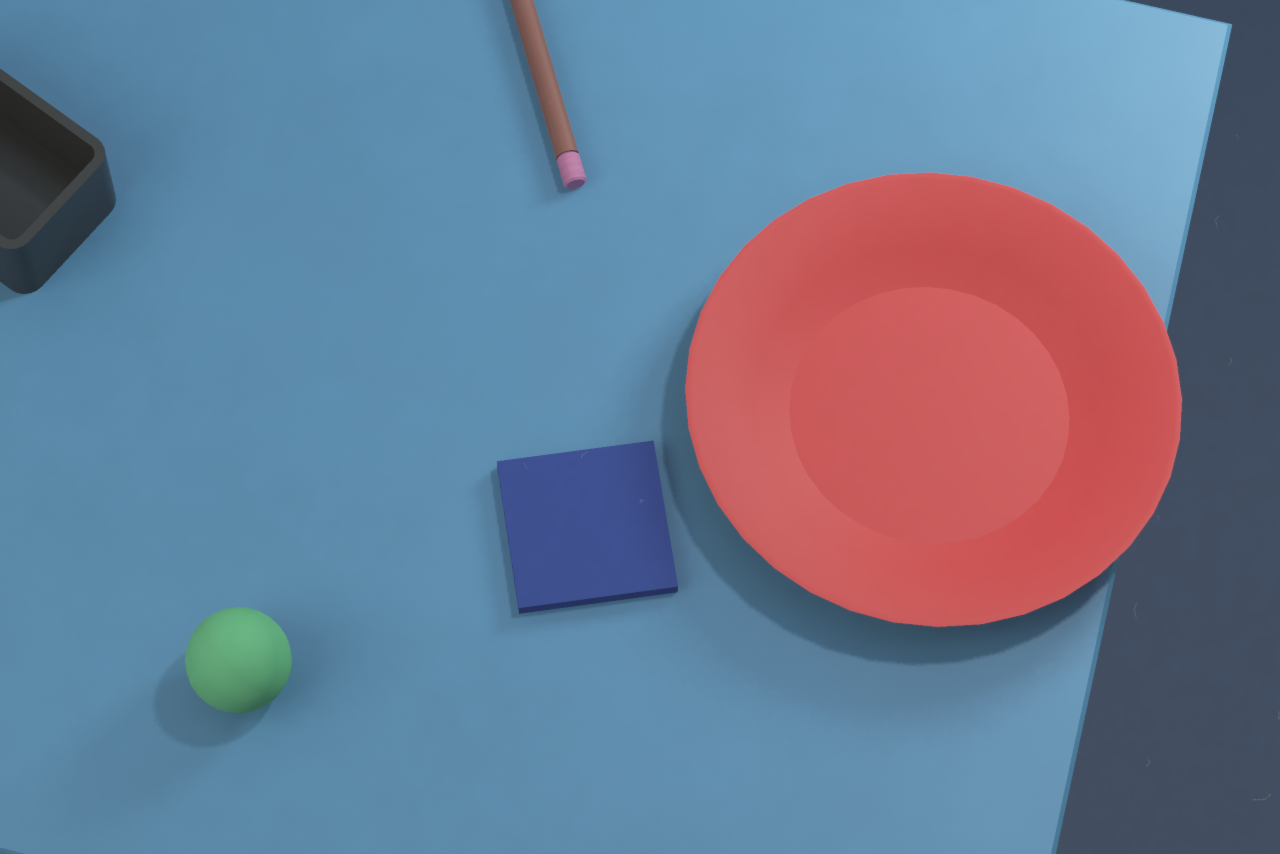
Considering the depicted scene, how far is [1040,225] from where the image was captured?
1.628m

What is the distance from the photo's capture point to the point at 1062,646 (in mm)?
1574

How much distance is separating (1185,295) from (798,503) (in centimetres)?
90.1

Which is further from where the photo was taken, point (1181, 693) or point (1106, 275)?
point (1181, 693)

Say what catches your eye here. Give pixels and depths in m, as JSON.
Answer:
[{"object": "ball", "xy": [238, 660], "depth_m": 1.521}]

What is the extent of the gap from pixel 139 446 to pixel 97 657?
95mm

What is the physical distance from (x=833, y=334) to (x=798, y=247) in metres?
0.040

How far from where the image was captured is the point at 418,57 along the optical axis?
167.9 centimetres

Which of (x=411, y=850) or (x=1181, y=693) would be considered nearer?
(x=411, y=850)

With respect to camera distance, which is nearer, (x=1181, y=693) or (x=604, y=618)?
(x=604, y=618)

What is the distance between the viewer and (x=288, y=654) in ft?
5.043

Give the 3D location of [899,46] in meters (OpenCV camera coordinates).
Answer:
(0.115, -0.168, 1.685)

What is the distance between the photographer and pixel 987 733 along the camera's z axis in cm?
155.8

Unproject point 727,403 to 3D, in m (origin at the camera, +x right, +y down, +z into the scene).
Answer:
(0.037, -0.010, 1.597)

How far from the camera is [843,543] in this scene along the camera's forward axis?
1581 mm

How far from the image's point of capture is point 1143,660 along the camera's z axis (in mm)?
2336

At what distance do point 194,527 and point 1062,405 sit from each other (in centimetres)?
36.8

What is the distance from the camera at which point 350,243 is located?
1.642 metres
